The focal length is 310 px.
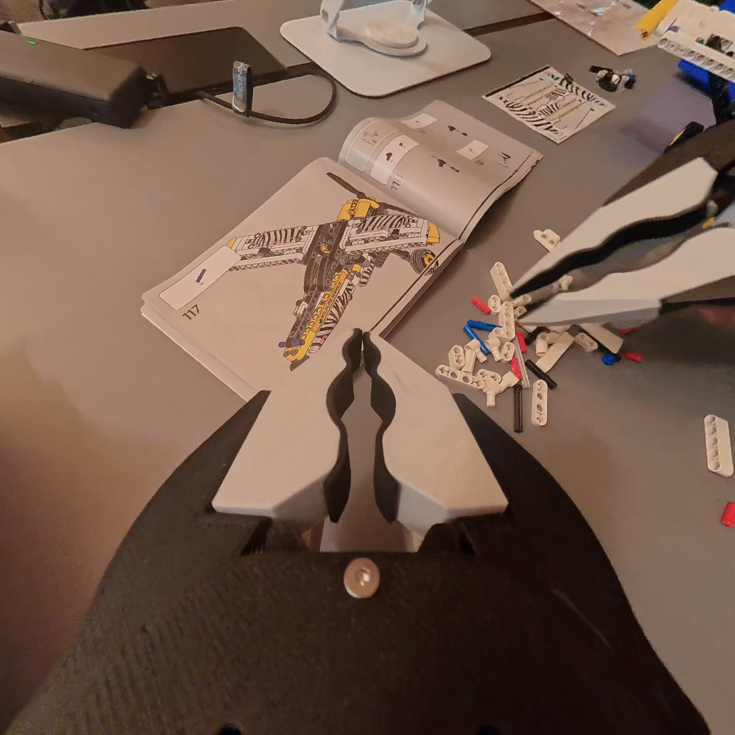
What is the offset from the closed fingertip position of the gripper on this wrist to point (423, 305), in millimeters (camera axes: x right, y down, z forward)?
(40, -30, 68)

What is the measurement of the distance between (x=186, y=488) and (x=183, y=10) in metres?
0.542

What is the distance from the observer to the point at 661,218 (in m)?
0.155

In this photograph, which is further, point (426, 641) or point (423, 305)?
point (423, 305)

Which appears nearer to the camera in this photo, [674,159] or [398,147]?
[674,159]

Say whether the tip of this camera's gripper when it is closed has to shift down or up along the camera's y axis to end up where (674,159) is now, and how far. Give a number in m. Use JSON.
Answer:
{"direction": "up", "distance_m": 0.092}

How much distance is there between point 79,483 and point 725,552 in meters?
0.346

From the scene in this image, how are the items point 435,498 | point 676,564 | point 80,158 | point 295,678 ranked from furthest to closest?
point 80,158, point 676,564, point 435,498, point 295,678

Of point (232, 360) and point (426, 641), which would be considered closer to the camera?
point (426, 641)

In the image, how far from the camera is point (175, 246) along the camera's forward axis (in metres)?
0.215

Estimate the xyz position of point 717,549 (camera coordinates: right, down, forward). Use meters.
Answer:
(0.198, 0.102, 0.174)

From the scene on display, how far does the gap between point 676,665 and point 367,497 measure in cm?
16.7

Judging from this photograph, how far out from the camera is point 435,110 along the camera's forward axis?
0.327 metres

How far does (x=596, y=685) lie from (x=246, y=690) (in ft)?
0.148

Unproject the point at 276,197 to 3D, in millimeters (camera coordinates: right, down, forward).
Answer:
(-65, -122, 221)

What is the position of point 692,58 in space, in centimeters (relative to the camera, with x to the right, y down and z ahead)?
(26.7, -25.3, 25.3)

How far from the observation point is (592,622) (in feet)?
0.159

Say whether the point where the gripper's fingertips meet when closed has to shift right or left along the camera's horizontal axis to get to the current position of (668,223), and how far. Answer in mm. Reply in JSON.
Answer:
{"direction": "right", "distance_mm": 152}

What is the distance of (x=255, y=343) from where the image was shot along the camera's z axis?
0.182m

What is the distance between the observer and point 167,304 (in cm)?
18.8

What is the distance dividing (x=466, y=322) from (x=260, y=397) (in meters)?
0.166

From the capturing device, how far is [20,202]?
0.704 feet

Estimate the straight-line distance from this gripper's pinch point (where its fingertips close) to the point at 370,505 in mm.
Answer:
88

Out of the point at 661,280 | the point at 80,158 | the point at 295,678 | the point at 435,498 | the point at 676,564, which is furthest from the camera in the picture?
the point at 80,158

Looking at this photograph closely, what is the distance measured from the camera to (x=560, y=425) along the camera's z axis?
195mm

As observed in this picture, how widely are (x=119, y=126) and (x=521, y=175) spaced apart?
1.158 ft

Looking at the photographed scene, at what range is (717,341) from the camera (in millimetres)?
239
